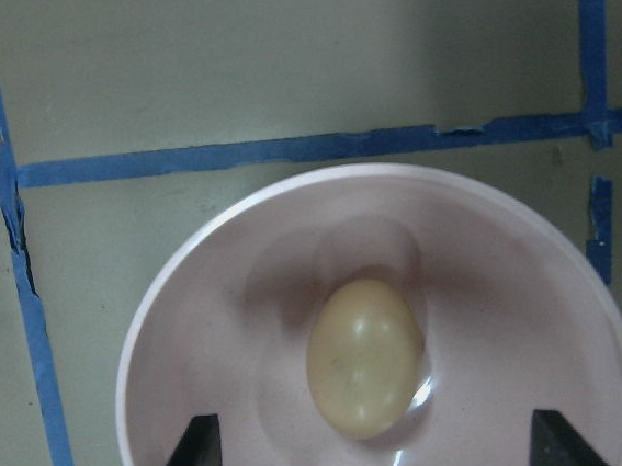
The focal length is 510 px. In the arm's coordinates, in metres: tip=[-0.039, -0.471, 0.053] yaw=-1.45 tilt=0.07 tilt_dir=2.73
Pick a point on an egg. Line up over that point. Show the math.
Egg: at (366, 341)
Spot straight below the gripper: (369, 399)
Offset right in the picture ≈ -0.001 m
Offset up in the picture ≈ 0.020 m
Picture right, in the arm's axes = (cos(yaw), sin(yaw)) = (cos(-1.45), sin(-1.45)) = (0.121, -0.993)
Picture up, in the arm's axes = (-sin(yaw), cos(yaw)) = (0.993, 0.121)
Move = offset right × picture right + offset up × picture up = -0.001 × (0.121, -0.993) + 0.020 × (0.993, 0.121) = (0.020, 0.003) m
Target = tip + move = (-0.039, -0.471) + (0.020, 0.003) = (-0.019, -0.468) m
Distance to move = √(0.020² + 0.003²) = 0.02022 m
Lined up to begin with (within 0.02 m)? 0.02022 ≥ 0.02, so no
